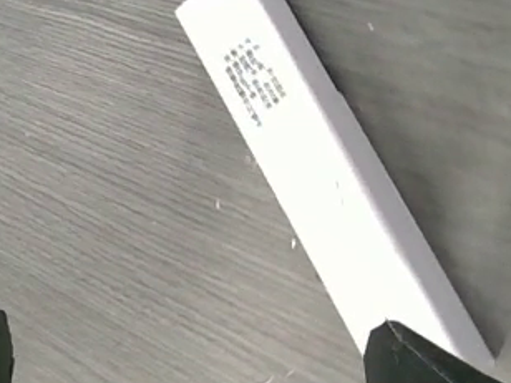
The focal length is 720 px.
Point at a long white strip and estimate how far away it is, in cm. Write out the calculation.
Location: (385, 281)
Edges: (282, 207), (375, 154)
Apparent span = √((375 - 282)² + (207 - 154)²) = 107 px
Physical span ≈ 3.5 cm
Distance from the camera = focal length · physical span / apparent span = 720 · 3.5 / 107 = 23.6 cm
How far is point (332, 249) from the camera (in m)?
0.227
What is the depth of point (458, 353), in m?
0.214
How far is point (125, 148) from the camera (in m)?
0.298
